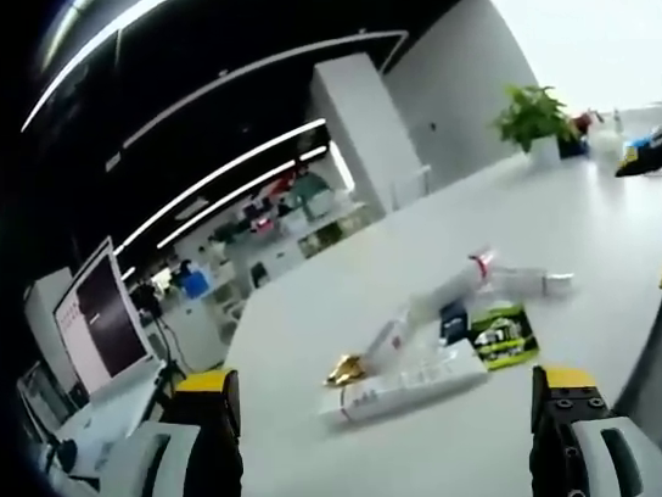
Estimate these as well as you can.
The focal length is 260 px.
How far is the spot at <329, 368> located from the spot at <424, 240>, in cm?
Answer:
44.9
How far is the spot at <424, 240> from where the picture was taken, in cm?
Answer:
66.8
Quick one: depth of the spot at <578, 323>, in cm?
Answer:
17.0
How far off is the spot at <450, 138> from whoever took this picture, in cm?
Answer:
264.4
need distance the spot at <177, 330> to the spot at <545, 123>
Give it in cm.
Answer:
325.8
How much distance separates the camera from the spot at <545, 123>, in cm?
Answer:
62.9
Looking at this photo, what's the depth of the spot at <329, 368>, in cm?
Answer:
36.3
